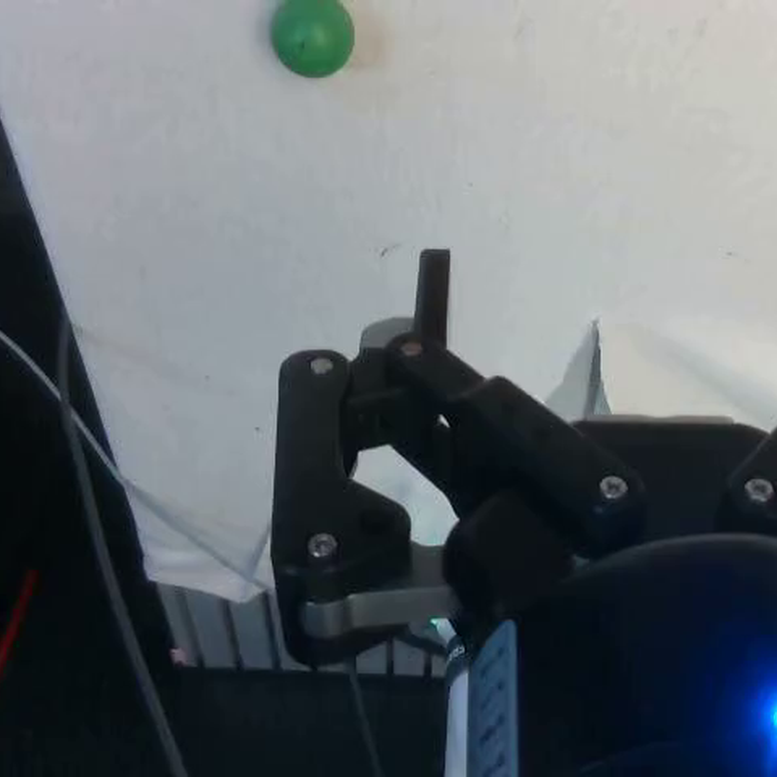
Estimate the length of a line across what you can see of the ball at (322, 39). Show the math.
True size ≈ 4.3 cm
Endpoints: (271, 39), (355, 39)
Size in the image = 355 − 271 = 84 px
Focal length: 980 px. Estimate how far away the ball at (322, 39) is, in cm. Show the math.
Distance = focal length × true size / size in the image = 980 × 4.3 / 84 = 50.2 cm
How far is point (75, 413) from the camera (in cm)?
76.5
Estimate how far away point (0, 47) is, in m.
0.554
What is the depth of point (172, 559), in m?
0.902
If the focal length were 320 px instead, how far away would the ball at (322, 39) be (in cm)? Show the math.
Distance = focal length × true size / size in the image = 320 × 4.3 / 84 = 16.4 cm
